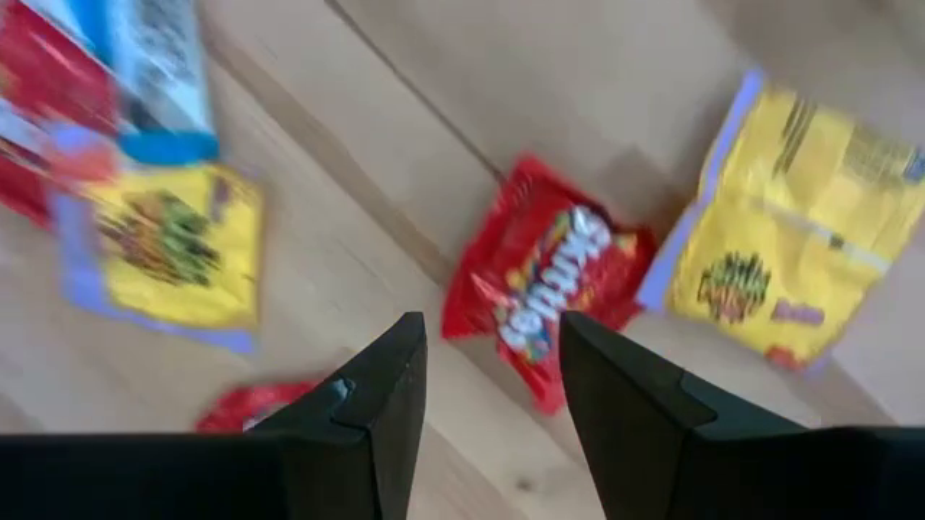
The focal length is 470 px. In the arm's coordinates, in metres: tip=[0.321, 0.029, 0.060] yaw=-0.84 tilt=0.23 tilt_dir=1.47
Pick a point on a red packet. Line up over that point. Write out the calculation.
Red packet: at (554, 260)
Where the gripper would land: (515, 281)
Error right in the picture ≈ 0.012 m
Error up in the picture ≈ 0.008 m
Picture right, in the arm's axes = (cos(yaw), sin(yaw)) = (cos(-0.84), sin(-0.84)) = (0.667, -0.745)
Picture up, in the arm's axes = (-sin(yaw), cos(yaw)) = (0.745, 0.667)
Move = error right * picture right + error up * picture up = 0.012 * (0.667, -0.745) + 0.008 * (0.745, 0.667) = (0.014, -0.004) m
Goal = tip + move = (0.321, 0.029) + (0.014, -0.004) = (0.335, 0.025) m
Distance to move = sqrt(0.014^2 + (-0.004)^2) = 0.015 m
Lined up before moving (within 0.02 m)? 0.015 < 0.02, so yes
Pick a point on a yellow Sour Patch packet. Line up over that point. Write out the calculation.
Yellow Sour Patch packet: at (795, 228)
Where the gripper would land: (515, 281)
Error right in the picture ≈ 0.090 m
Error up in the picture ≈ 0.020 m
Picture right, in the arm's axes = (cos(yaw), sin(yaw)) = (cos(-0.84), sin(-0.84)) = (0.667, -0.745)
Picture up, in the arm's axes = (-sin(yaw), cos(yaw)) = (0.745, 0.667)
Move = error right * picture right + error up * picture up = 0.090 * (0.667, -0.745) + 0.020 * (0.745, 0.667) = (0.075, -0.054) m
Goal = tip + move = (0.321, 0.029) + (0.075, -0.054) = (0.396, -0.025) m
Distance to move = sqrt(0.075^2 + (-0.054)^2) = 0.092 m
Lined up before moving (within 0.02 m)? 0.092 >= 0.02, so no
